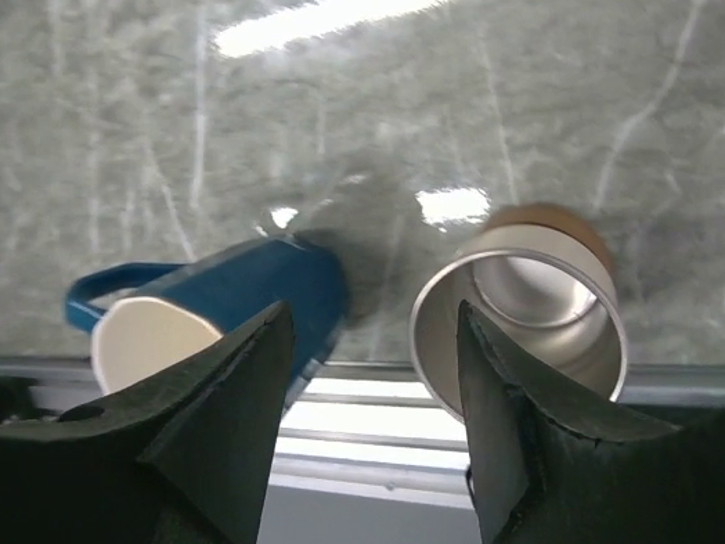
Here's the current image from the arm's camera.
Ranking the shiny metal cup at pixel column 533, row 295 and the dark blue cup at pixel column 242, row 295 by distance from the camera, which comes out farther? Tell me briefly.
It's the shiny metal cup.
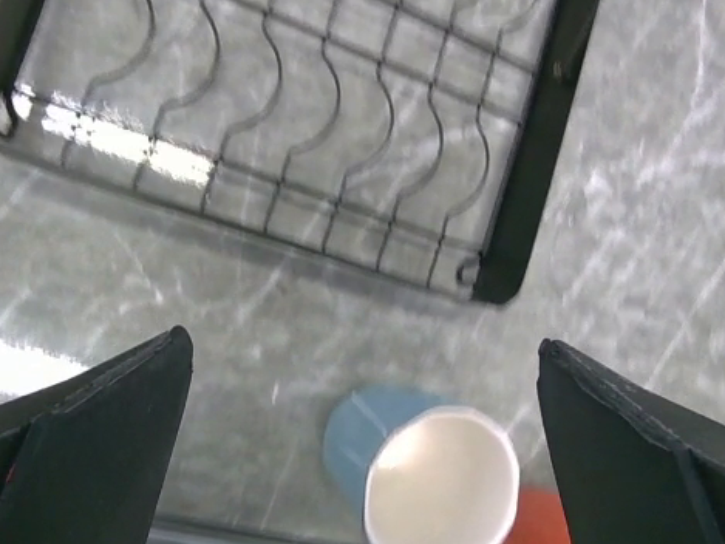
Ranking the spot at pixel column 665, row 210 and the light blue handled mug at pixel column 439, row 492 by distance from the camera, which comes out farther? Tell me briefly.
It's the spot at pixel column 665, row 210.
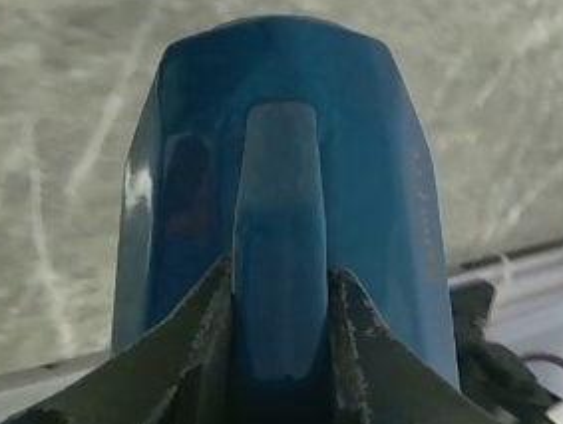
Ranking the spot at pixel column 172, row 128 and the mug at pixel column 287, row 174 by distance from the camera, which comes out farther? Tell me briefly.
It's the spot at pixel column 172, row 128.
